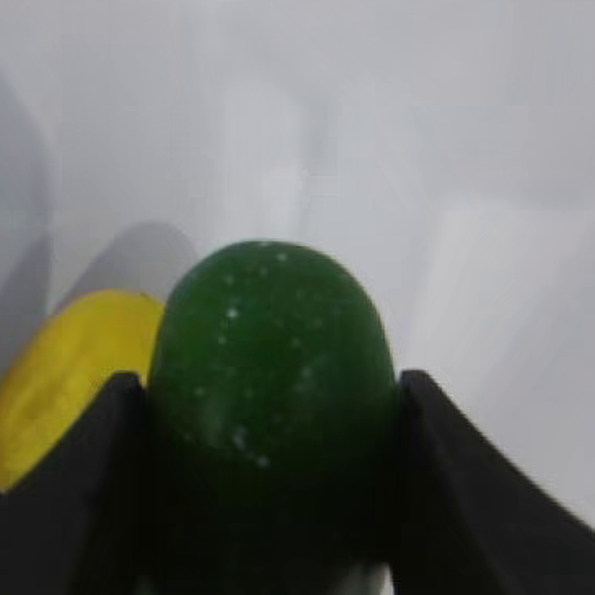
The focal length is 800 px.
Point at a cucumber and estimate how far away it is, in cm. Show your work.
Position in the image: (273, 385)
Edge pixels: (152, 456), (381, 476)
Size in the image = sqrt((381 - 152)^2 + (476 - 456)^2) = 230 px
Real size ≈ 3.0 cm
Distance = focal length * real size / size in the image = 800 * 3.0 / 230 = 10.4 cm
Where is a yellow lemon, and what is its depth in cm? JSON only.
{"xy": [98, 338], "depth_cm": 22.5}
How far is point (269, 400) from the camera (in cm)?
9.6
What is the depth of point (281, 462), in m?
0.096
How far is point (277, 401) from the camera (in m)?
0.096
